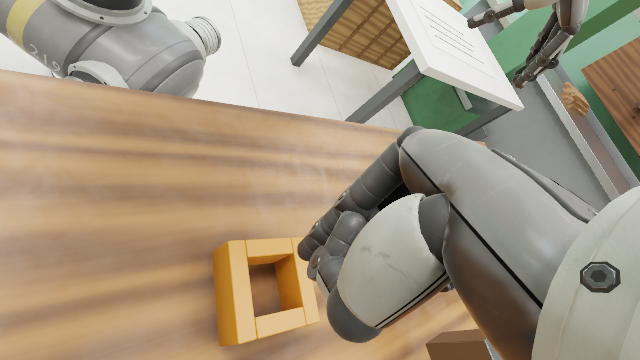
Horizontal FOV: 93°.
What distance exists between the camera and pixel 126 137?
1.162 ft

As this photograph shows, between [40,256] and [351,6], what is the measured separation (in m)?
2.09

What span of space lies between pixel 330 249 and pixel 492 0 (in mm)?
3015

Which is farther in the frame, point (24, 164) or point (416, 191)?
point (24, 164)

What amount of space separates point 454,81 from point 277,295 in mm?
1302

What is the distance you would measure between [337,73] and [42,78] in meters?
1.99

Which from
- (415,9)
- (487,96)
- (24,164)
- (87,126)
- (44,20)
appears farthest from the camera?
(487,96)

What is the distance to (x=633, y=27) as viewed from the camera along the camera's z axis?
3.05 meters

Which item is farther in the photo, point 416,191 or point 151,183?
point 151,183

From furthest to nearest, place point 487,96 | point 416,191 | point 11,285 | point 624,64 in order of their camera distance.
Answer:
point 624,64, point 487,96, point 11,285, point 416,191

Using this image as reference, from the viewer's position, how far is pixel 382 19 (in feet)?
6.98

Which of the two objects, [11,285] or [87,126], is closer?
[11,285]

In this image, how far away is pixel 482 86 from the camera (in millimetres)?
1544

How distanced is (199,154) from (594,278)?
415 millimetres

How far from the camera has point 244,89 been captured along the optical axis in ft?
5.06

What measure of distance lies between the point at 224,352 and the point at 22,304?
0.18 meters

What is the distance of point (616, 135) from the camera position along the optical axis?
3.16 meters

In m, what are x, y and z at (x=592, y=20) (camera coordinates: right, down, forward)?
(1.696, -0.993, 1.900)

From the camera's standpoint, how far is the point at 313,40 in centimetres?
173.3

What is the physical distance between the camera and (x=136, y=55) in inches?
23.71

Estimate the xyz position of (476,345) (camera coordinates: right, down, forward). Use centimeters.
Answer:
(19.7, 20.9, 38.5)

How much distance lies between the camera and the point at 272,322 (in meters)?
0.31

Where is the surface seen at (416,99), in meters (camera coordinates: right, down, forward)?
(0.795, -0.663, 2.515)
